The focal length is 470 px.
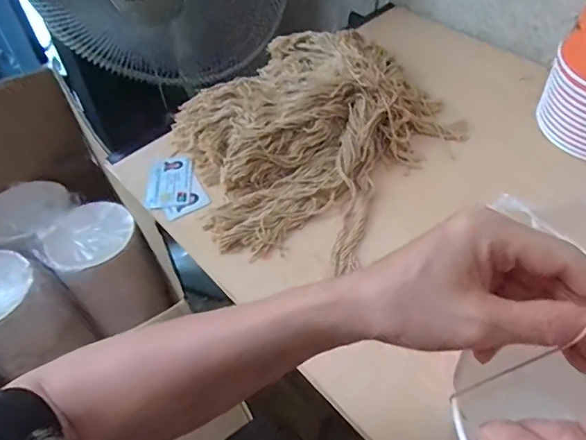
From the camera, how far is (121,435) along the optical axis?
0.301 m

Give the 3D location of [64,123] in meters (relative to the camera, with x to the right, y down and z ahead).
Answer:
(-0.488, -0.208, 1.042)

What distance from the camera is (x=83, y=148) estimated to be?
3.650 feet

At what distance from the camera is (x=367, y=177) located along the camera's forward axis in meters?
0.582

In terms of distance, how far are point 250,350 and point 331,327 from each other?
0.051m

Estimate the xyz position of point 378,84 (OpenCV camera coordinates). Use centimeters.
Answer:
(11.2, -17.8, 61.7)

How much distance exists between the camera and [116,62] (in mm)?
941

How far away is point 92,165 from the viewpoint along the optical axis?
1147mm

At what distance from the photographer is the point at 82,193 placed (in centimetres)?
118.5

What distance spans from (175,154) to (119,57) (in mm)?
391

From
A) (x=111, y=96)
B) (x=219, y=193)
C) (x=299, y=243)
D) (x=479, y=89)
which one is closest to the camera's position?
(x=299, y=243)

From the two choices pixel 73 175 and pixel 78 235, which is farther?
pixel 73 175

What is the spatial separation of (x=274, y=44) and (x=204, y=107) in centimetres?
16.7

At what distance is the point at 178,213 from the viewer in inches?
23.17

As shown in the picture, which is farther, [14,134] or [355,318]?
[14,134]

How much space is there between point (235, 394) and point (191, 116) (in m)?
0.448

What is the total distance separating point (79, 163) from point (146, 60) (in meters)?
0.327

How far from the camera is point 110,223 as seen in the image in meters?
1.002

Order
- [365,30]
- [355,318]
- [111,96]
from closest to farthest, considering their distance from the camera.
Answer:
[355,318] → [365,30] → [111,96]

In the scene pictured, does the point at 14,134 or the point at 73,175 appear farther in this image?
the point at 73,175

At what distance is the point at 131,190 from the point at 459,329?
0.574 metres

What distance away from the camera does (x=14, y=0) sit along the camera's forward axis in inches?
42.03

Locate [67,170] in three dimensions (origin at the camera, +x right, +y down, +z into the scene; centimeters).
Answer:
(-52.5, -11.6, 113.4)
